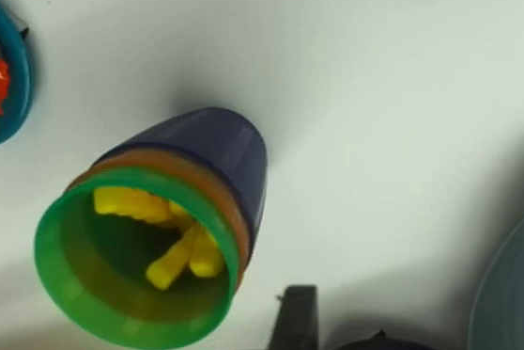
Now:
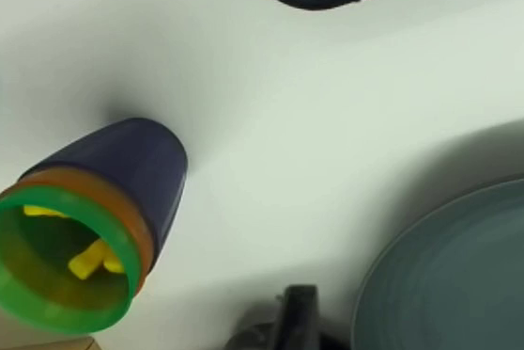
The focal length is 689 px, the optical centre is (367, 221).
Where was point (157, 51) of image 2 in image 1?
[232, 24]
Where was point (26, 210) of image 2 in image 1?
[98, 204]
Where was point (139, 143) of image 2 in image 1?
[221, 126]
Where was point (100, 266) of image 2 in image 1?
[184, 270]
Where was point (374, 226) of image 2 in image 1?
[484, 213]
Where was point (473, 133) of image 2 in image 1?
out of view
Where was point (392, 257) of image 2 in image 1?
[515, 242]
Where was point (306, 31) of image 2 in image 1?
out of view
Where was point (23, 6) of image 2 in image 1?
out of view
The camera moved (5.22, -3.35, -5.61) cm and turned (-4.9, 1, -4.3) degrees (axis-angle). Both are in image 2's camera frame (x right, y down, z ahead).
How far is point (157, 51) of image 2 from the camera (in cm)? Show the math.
Match in image 1: (232, 24)
Lens distortion: small
Without the rotation = (232, 24) rotated by (4.9, -1, 4.3) degrees = (233, -53)
Disparity in y = -53 - 51 = -104 px
Pixels from centre = -53 - 221 = -274 px
Depth = (focal length × move down - pixels from centre × move ahead) / disparity = (689 × (-3.35) - (-274) × (-5.61)) / (-104) = (-2308.15 - 1537.14) / (-104) = -3845.29 / (-104) = 37.0 cm
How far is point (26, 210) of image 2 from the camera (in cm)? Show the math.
Match in image 1: (98, 204)
Lens distortion: small
Without the rotation = (98, 204) rotated by (4.9, -1, 4.3) degrees = (86, 124)
Disparity in y = 124 - 210 = -86 px
Pixels from centre = 124 - 221 = -97 px
Depth = (focal length × move down - pixels from centre × move ahead) / disparity = (689 × (-3.35) - (-97) × (-5.61)) / (-86) = (-2308.15 - 544.17) / (-86) = -2852.32 / (-86) = 33.2 cm
